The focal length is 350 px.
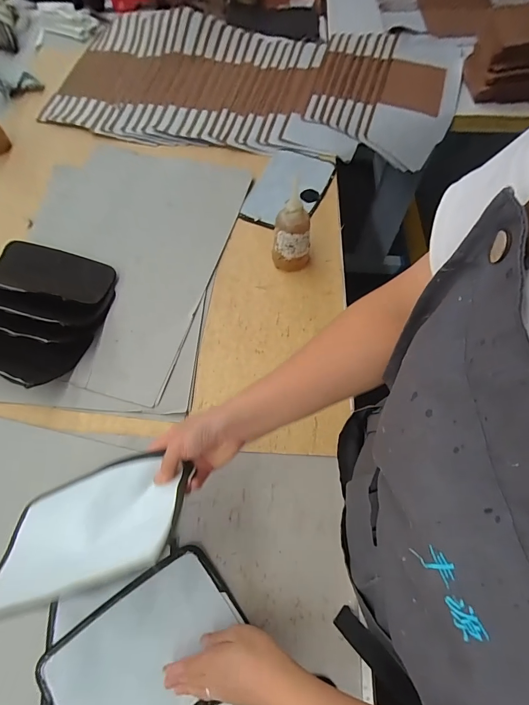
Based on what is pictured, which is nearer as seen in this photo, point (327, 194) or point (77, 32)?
point (327, 194)

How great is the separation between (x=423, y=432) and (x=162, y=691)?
1.376 ft

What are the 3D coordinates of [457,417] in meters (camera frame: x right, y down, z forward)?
(0.092, 0.032, 0.172)

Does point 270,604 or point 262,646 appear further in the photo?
point 270,604

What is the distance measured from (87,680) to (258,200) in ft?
2.632

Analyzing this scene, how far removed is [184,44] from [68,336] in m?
0.960

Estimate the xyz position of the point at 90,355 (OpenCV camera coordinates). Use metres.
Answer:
(-0.283, 0.008, 0.555)

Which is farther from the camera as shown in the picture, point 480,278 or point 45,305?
point 45,305

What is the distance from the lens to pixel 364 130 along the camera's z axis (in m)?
0.857

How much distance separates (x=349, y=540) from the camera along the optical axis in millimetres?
385

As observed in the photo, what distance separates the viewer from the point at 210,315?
60.4 centimetres

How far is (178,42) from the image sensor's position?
3.387 feet

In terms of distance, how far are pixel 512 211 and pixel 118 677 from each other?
0.539m

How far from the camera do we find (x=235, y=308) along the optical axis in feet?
2.017

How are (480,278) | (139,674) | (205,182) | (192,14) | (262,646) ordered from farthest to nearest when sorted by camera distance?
(192,14), (205,182), (139,674), (262,646), (480,278)

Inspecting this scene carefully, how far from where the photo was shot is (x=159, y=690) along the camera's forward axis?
1.123 feet

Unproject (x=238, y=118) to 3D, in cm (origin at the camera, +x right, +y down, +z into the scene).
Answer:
(-6.3, -51.9, 86.8)

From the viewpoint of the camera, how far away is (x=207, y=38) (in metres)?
0.958

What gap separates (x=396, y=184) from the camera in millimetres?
1306

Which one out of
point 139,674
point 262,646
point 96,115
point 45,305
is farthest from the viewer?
point 96,115

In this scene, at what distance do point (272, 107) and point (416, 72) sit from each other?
1.188 feet

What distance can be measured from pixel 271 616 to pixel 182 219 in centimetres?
69.0

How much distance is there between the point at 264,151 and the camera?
802mm
